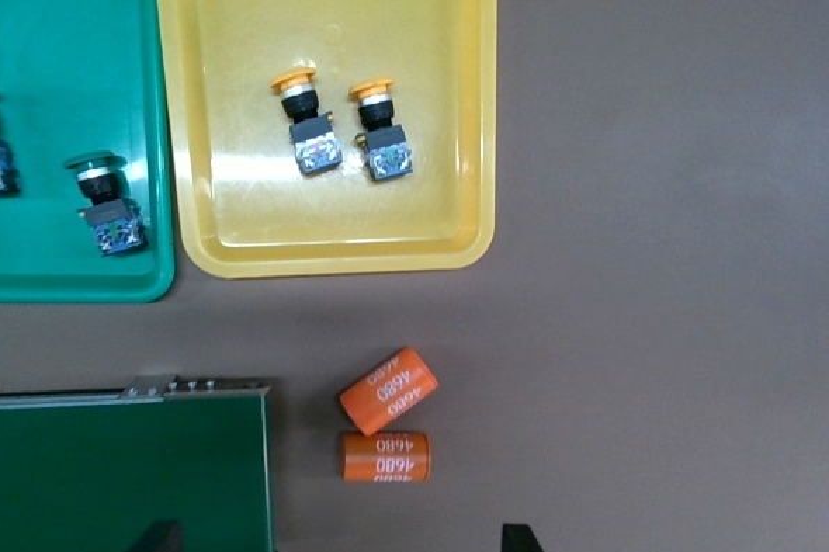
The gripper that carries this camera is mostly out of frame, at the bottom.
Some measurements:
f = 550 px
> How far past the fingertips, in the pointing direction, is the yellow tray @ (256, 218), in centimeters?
Approximately 32.6 cm.
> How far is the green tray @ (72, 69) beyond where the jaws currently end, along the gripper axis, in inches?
Looks like 11.7 in.
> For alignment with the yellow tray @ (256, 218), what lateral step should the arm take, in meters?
Maybe 0.096 m to the left.
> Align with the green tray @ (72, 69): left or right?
For the green tray @ (72, 69), it's left.
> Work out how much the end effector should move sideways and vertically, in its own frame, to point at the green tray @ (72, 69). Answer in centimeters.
Move 23.4 cm to the left and 24.2 cm up.
